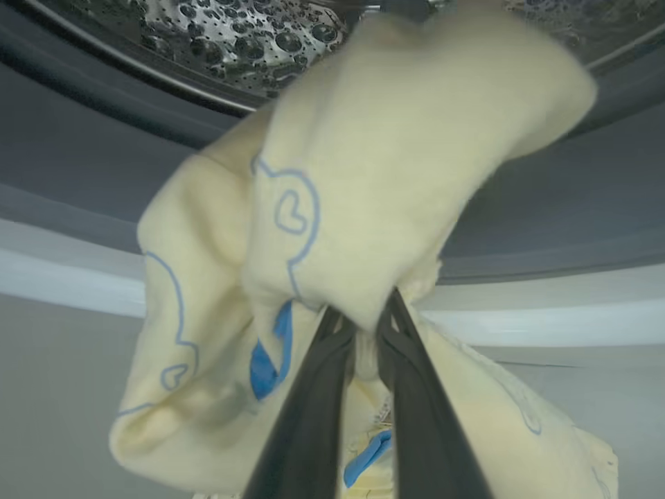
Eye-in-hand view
Could you check if point (559,249) is closer to the camera than 50 millimetres? Answer: No.
Using depth, how far is point (559,249) from point (86,280)? Answer: 256 millimetres.
How far into the scene is point (86,280), counting from the camera? Answer: 216 millimetres.
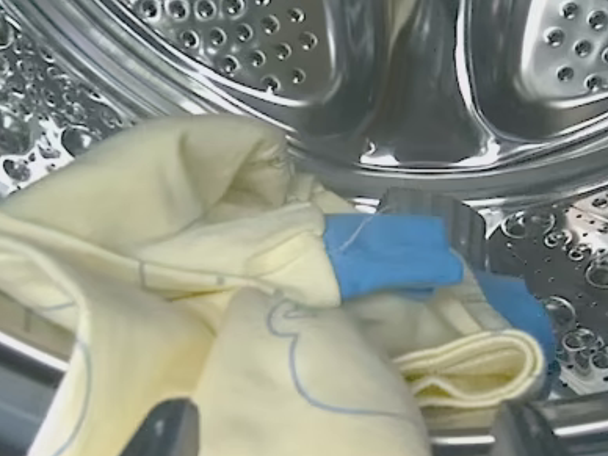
Could you check if point (16,437) is closer to the camera than 100 millimetres? Answer: No.
Using depth, how far is point (436,58) from point (350,44)? Answer: 48 millimetres.
How far into the scene is point (315,5), counting from the camera? Answer: 421 millimetres.
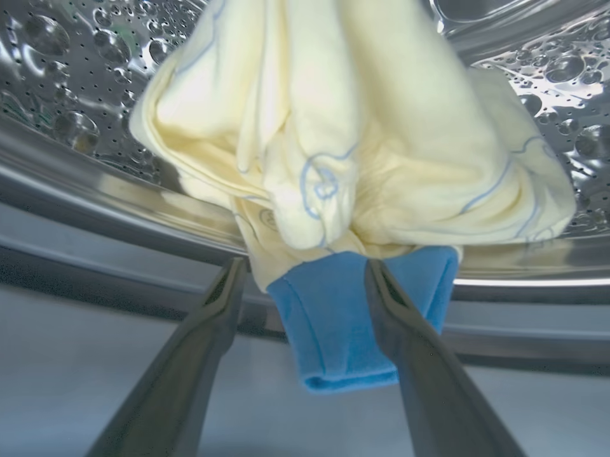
Could you check if point (494,33) is closer to the camera than 200 millimetres? Answer: No.
Using depth, how far is point (7,348) from point (118,212)? Answer: 67 millimetres.
How far into the scene is point (250,441), counting from the camera? Answer: 133 millimetres.
